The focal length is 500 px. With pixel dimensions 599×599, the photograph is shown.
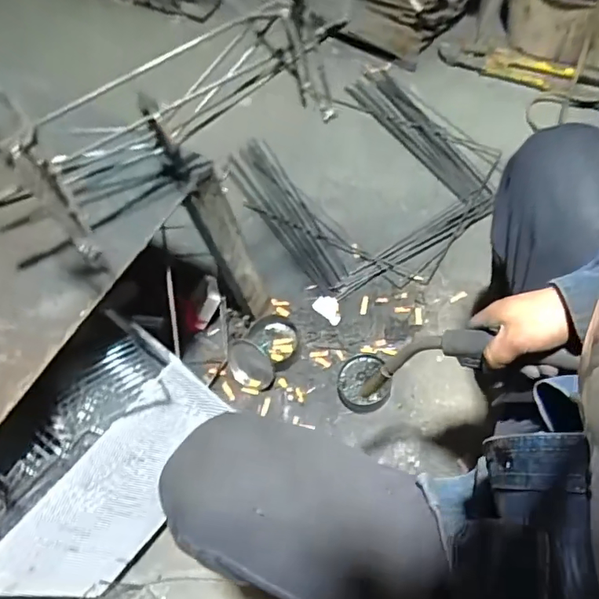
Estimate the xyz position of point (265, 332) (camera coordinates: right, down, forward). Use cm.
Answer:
(-5.9, 6.9, 97.0)

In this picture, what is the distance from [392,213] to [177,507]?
86.9cm

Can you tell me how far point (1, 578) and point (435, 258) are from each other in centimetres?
84.5

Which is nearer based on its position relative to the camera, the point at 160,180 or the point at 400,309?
the point at 160,180

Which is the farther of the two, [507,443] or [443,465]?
[443,465]

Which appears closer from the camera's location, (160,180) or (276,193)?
(160,180)

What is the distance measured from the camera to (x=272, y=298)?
99.8 cm

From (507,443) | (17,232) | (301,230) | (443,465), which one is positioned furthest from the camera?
(301,230)

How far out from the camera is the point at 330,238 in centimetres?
106.3

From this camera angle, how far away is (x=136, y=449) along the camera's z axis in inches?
26.64

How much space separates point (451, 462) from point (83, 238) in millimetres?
641

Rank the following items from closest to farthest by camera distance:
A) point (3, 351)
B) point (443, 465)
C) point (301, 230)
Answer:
1. point (3, 351)
2. point (443, 465)
3. point (301, 230)

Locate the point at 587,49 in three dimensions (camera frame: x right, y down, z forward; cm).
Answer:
(59.7, -50.4, 104.6)

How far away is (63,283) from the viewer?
60.6cm

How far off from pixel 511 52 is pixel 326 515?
3.815ft

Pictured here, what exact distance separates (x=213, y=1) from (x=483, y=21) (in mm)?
669

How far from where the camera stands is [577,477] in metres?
0.216

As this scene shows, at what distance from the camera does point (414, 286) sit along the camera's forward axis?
96.6cm

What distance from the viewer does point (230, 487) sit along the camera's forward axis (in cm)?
36.6

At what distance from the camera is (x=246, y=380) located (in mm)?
924

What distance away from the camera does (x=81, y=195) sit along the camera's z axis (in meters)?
0.673

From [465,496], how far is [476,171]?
32.78 inches

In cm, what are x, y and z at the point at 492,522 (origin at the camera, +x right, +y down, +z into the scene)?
(9.7, 11.2, 22.4)
